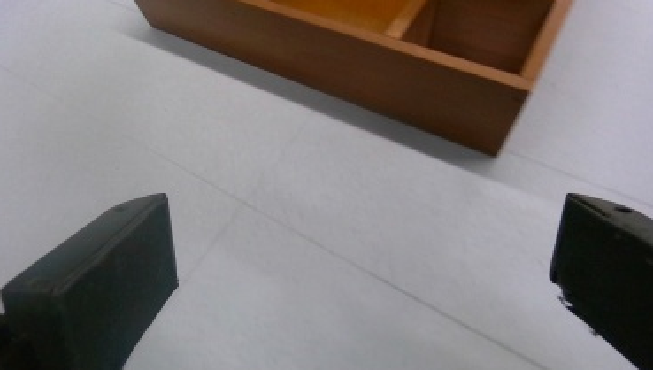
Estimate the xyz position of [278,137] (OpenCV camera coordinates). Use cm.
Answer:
(-2.8, -2.8, 22.3)

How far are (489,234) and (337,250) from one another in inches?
2.85

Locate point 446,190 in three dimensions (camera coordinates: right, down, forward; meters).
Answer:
(0.061, 0.003, 0.195)

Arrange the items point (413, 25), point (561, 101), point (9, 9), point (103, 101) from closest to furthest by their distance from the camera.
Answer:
point (413, 25), point (561, 101), point (103, 101), point (9, 9)

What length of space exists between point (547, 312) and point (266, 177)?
148mm

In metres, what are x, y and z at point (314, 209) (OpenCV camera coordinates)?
(-0.006, 0.013, 0.198)

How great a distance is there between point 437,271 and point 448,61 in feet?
0.310

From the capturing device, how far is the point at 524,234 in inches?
7.07

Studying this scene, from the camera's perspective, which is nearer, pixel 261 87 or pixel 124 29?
pixel 261 87

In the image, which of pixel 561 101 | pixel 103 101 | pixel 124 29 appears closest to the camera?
pixel 561 101

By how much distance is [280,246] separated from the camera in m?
0.190

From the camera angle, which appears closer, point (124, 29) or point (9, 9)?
point (124, 29)

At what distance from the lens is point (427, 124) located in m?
0.208

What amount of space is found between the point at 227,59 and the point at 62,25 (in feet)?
0.500

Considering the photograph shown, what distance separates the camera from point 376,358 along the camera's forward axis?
161 millimetres

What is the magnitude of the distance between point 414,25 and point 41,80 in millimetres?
260

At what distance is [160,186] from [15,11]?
0.242m

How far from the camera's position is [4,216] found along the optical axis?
0.219 metres

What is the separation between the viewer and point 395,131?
8.49 inches

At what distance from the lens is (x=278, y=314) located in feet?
0.573

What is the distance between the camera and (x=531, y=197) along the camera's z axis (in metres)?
0.189

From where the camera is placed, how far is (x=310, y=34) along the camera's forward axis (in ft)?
0.649

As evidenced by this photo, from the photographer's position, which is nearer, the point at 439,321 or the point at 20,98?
the point at 439,321
